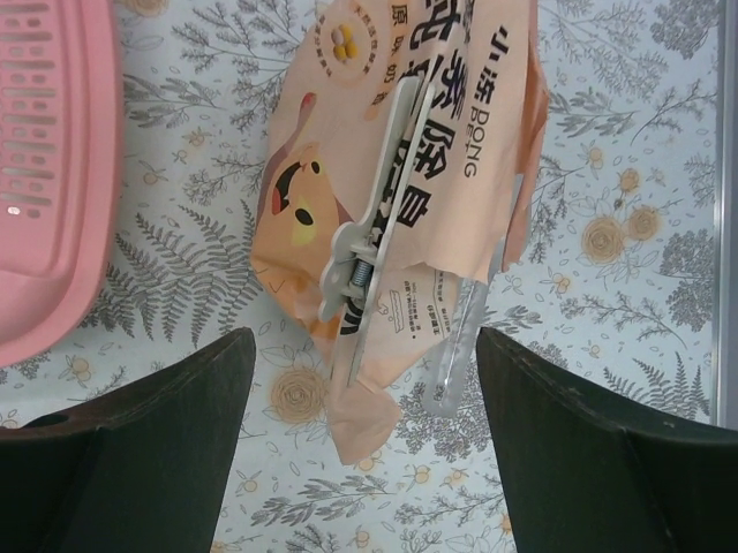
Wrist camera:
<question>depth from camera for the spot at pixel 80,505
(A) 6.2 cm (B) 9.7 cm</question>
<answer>A</answer>
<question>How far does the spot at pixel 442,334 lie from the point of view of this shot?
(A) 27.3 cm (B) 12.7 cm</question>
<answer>A</answer>
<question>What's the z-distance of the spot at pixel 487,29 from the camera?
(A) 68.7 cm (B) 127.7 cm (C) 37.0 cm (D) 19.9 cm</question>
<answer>D</answer>
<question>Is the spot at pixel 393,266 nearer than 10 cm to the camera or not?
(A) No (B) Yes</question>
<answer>A</answer>
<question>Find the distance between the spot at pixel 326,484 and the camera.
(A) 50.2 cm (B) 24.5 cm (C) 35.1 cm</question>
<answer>C</answer>
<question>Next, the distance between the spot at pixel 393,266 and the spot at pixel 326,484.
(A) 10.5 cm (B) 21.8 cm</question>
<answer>B</answer>
